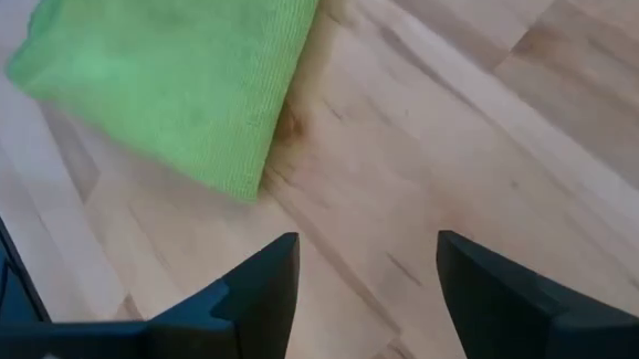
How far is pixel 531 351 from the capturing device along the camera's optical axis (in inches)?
2.39

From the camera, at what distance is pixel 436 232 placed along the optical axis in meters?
0.128

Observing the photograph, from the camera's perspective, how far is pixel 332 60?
0.148m

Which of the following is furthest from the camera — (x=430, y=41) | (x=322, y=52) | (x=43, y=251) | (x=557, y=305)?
(x=43, y=251)

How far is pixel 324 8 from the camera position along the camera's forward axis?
0.149m

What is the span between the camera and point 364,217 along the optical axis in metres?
0.142

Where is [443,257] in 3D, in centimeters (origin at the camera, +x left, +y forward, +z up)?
(-3.5, 9.8, -2.2)

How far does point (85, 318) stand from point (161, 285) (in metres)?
0.091

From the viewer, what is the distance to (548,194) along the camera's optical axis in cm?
10.9

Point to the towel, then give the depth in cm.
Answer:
(177, 85), 18.8 cm

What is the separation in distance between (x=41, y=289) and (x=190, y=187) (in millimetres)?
190

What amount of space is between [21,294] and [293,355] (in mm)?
265

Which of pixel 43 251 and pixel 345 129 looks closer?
pixel 345 129

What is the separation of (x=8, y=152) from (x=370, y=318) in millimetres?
330

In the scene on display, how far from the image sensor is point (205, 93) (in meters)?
0.178

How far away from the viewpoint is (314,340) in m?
0.155

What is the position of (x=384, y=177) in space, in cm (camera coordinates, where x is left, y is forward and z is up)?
(-2.5, 13.8, 0.1)

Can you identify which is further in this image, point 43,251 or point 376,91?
point 43,251
